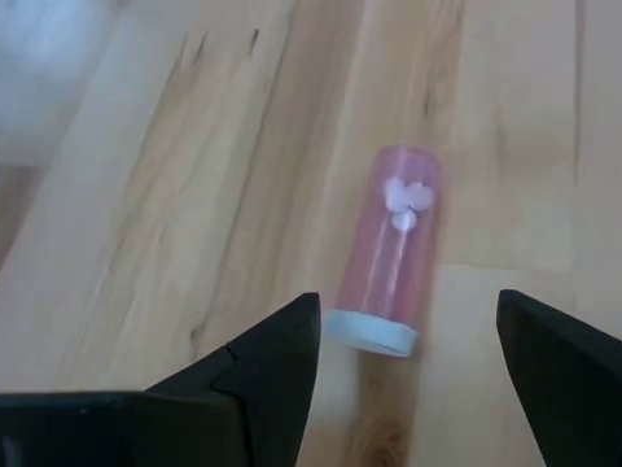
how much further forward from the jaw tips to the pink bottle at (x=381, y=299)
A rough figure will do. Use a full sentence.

The pink bottle lies ahead of the gripper tips, along the gripper axis, by 24 mm.

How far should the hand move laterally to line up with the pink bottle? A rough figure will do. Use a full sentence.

Measured left/right from the fingertips, the pink bottle sits 6 mm to the left.

